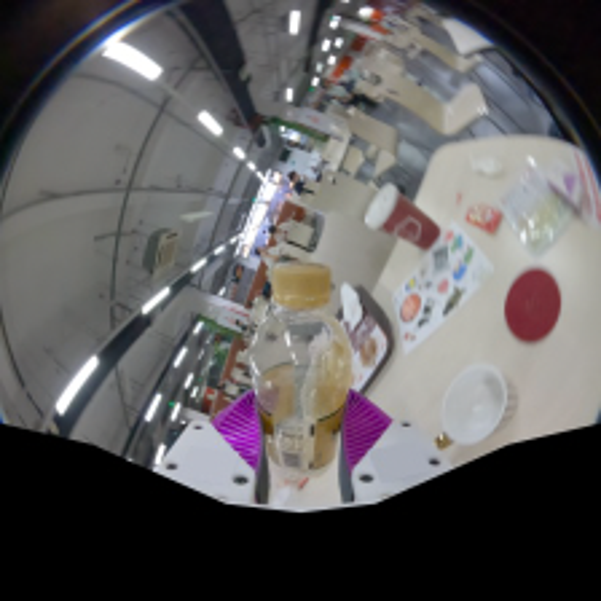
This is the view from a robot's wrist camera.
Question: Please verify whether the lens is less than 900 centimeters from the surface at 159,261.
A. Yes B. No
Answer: A

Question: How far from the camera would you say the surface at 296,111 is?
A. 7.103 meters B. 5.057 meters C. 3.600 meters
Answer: B

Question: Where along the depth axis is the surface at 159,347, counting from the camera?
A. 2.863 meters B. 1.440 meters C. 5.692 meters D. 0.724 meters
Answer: C

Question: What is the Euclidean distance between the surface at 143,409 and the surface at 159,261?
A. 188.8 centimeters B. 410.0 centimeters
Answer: B

